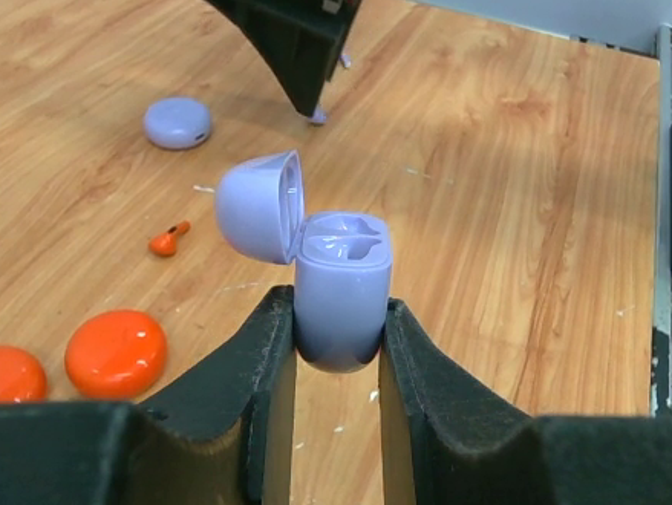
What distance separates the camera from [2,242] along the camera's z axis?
0.37m

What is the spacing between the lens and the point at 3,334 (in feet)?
1.05

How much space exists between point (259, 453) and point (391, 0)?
2.126ft

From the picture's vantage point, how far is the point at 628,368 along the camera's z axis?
0.33 metres

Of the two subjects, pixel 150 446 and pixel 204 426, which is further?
pixel 204 426

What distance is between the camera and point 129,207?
39.5 centimetres

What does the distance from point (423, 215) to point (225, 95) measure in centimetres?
20.3

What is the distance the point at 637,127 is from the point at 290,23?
0.33 metres

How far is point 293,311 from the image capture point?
0.13 metres

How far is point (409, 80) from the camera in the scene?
1.746 feet

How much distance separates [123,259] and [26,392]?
0.10 m

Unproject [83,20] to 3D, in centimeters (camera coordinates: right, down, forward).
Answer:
(-24.5, -22.5, 57.1)

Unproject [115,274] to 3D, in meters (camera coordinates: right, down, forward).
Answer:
(-0.130, 0.013, 0.355)

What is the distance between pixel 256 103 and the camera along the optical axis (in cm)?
49.1

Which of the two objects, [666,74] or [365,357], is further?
[666,74]

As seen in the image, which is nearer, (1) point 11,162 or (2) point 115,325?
(2) point 115,325

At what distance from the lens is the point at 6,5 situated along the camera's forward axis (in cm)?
58.2

